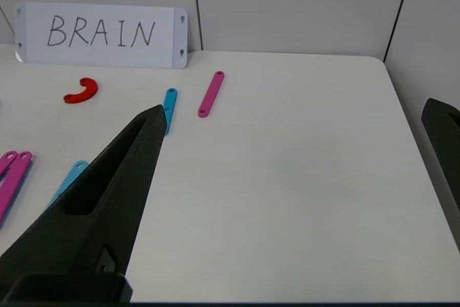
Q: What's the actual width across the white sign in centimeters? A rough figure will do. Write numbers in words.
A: twelve centimetres
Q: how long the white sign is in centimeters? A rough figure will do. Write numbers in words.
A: thirty-four centimetres
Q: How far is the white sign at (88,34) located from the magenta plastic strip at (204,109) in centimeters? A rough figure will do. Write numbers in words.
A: thirty centimetres
